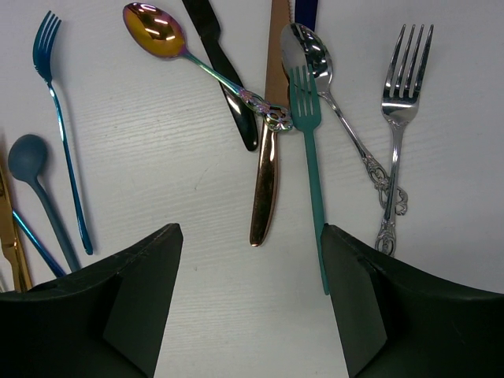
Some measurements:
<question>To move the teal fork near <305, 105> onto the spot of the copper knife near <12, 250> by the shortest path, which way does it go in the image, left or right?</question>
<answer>Left.</answer>
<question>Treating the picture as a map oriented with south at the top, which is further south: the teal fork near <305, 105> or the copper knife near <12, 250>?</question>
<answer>The teal fork.</answer>
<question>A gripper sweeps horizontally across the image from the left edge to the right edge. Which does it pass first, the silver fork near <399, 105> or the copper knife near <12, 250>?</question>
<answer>The copper knife.</answer>
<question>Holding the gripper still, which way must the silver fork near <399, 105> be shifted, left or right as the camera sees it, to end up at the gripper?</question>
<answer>Left.</answer>
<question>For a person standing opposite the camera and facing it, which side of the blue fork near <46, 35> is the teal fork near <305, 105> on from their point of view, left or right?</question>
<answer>Left.</answer>
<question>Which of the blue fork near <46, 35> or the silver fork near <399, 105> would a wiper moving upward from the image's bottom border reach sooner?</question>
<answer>The silver fork.</answer>
